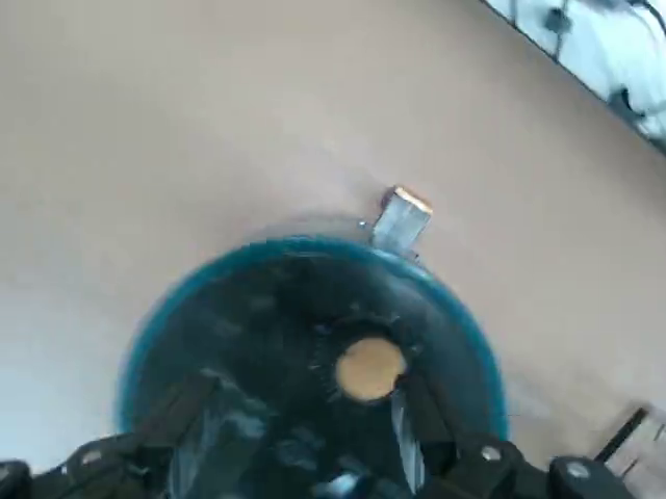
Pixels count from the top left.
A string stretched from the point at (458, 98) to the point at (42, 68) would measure 0.468 meters.
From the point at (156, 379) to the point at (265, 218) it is 0.275 meters.
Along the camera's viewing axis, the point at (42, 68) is 0.449 meters out.
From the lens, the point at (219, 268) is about 0.205 meters away.
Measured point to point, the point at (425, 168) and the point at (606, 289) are 0.254 meters apart.
